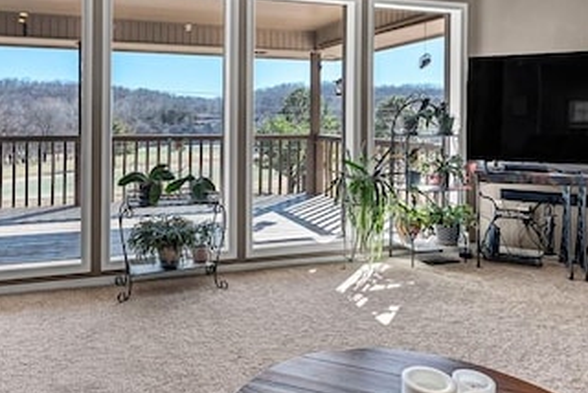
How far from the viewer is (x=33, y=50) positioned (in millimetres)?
3238

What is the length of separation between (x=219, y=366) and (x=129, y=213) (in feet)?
4.40

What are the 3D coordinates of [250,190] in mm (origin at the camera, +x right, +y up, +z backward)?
(-338, 60, -3982)

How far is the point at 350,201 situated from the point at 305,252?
0.53m

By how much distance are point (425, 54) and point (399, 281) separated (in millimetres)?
2000

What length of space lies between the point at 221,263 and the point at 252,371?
60.8 inches

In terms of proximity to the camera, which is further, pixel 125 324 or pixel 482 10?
pixel 482 10

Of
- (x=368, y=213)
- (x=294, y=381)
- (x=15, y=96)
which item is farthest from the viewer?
(x=368, y=213)

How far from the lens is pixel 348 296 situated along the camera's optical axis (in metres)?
3.56

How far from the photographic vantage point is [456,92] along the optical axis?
4.75m

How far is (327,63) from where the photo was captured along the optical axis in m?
4.29

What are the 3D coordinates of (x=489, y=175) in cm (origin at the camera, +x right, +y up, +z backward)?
(146, 19, -426)

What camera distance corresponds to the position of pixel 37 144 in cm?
348

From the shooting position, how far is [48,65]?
3.28m

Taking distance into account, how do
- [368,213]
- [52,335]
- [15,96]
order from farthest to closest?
1. [368,213]
2. [15,96]
3. [52,335]

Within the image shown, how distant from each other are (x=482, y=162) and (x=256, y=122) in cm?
183

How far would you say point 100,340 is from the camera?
8.90ft

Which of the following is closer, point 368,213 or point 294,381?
point 294,381

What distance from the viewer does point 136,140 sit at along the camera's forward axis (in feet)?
12.0

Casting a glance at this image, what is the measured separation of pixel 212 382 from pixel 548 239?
337cm

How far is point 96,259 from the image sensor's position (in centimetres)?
355

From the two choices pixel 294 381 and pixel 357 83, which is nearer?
pixel 294 381

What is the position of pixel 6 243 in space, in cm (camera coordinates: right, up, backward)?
(-202, -33, -357)
